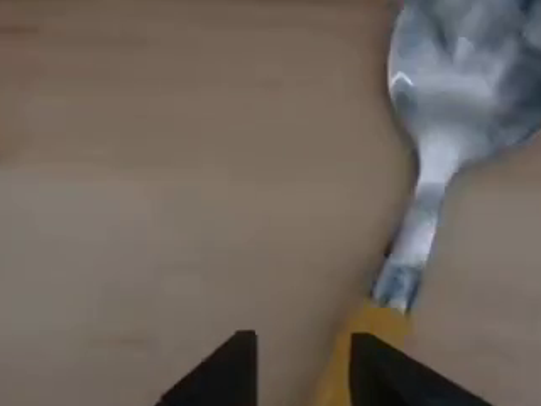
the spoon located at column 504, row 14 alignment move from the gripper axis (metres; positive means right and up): (+0.045, +0.067)
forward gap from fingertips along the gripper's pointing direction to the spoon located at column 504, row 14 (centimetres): 3.8
